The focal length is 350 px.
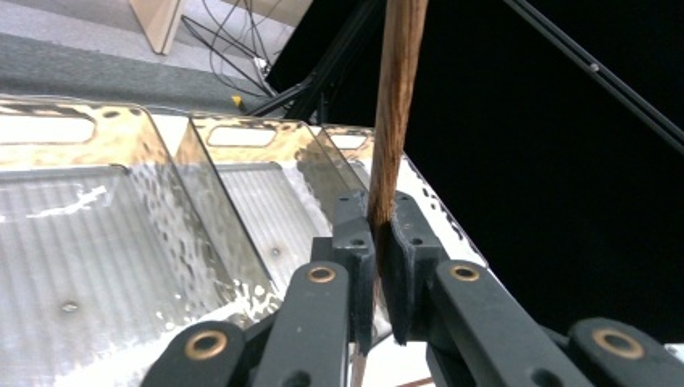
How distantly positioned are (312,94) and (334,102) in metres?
0.122

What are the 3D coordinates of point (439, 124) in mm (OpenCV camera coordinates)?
(365, -259, 1308)

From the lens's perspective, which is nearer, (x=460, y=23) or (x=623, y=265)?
(x=623, y=265)

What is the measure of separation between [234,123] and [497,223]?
3.632ft

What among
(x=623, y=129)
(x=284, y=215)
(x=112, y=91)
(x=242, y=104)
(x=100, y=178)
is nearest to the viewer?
(x=100, y=178)

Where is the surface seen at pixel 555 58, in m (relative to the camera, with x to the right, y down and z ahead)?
(0.654, -0.414, 1.063)

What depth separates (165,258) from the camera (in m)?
0.303

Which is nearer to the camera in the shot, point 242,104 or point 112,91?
point 112,91

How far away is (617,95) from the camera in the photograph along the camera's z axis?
0.982m

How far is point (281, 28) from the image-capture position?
228.3 cm

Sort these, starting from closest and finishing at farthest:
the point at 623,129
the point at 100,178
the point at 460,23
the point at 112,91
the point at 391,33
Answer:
1. the point at 391,33
2. the point at 100,178
3. the point at 623,129
4. the point at 460,23
5. the point at 112,91

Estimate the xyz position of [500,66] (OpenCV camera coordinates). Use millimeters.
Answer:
(525, -421, 1151)

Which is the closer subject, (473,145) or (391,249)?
(391,249)

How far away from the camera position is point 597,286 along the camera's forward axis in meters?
1.098

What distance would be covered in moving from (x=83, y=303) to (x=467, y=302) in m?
0.286

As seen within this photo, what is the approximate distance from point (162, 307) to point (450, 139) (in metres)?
1.188

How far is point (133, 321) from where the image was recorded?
0.259m

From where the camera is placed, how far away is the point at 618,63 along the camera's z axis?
97.9 cm

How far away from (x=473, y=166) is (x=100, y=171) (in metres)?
1.168

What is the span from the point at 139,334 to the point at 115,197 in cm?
12.8

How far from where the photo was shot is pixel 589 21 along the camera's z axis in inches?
39.24

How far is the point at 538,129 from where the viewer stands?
1119 millimetres

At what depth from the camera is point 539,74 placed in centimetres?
109.3
